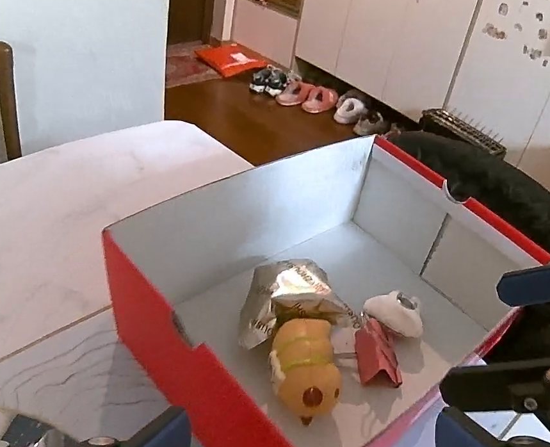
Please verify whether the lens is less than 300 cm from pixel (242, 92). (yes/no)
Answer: yes
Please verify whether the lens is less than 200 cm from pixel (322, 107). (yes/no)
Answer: no
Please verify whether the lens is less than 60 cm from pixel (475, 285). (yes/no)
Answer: yes
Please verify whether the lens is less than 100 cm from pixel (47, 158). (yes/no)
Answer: yes
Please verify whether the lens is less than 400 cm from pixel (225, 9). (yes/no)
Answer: yes
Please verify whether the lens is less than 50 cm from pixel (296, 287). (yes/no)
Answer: yes
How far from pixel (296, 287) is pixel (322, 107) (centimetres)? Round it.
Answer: 212 cm
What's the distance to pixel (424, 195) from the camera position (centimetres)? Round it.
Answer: 42 cm
